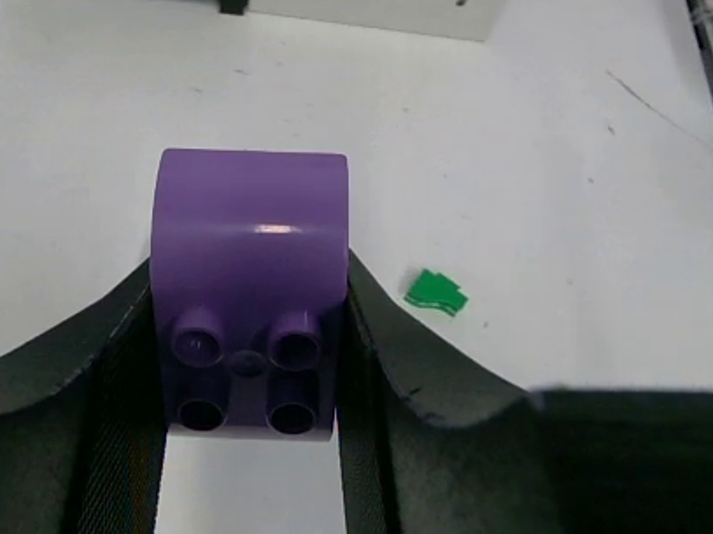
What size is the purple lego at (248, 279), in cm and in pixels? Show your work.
Actual size ≈ 5.2 cm
Endpoints: (244, 436), (252, 153)
Size in pixels = sqrt((252 - 244)^2 + (436 - 153)^2) = 283 px
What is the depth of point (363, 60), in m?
0.519
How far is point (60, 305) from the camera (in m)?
0.401
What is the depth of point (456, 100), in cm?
50.9
